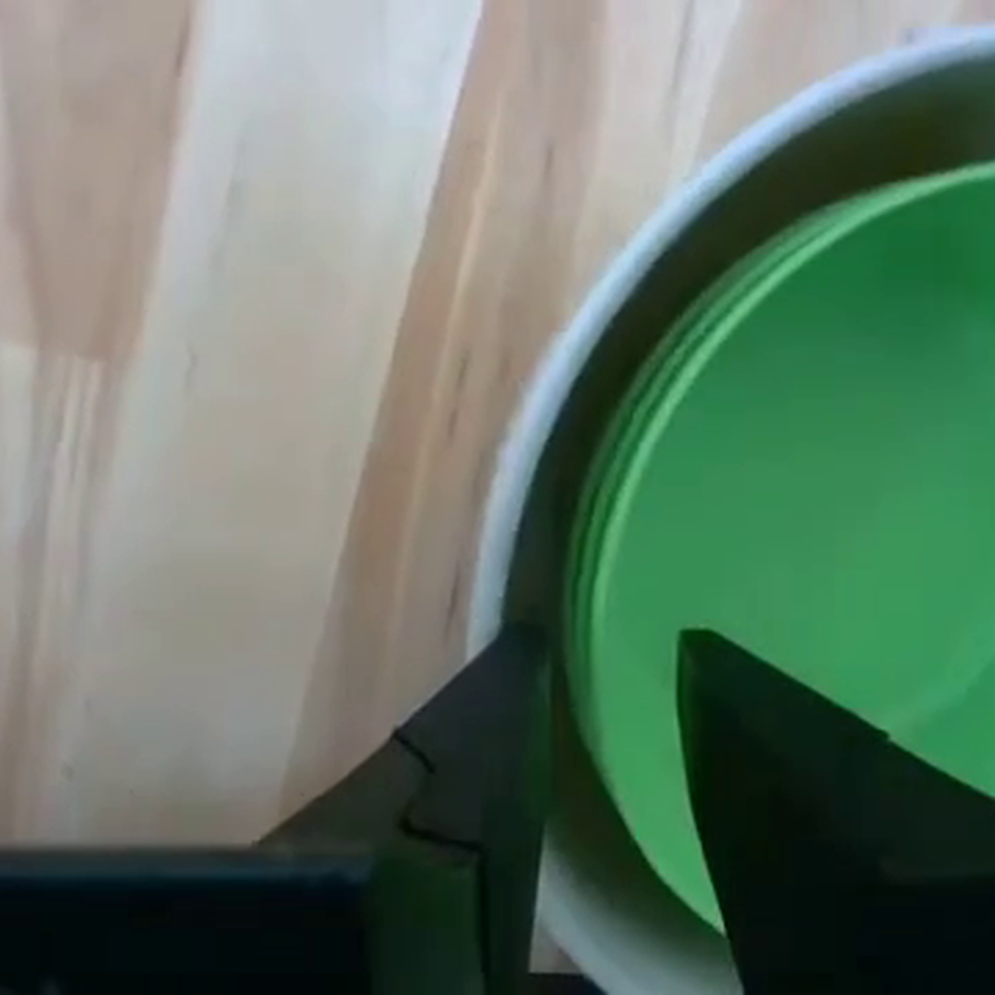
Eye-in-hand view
1. How do I reposition the tool tip sideways and up or down so it's aimed at the green bowl at 971,471? Answer in cm.
right: 7.0 / up: 0.6
2. In gripper-forward terms, how far away is the green bowl at 971,471 from the tips? Answer in cm.
5.9
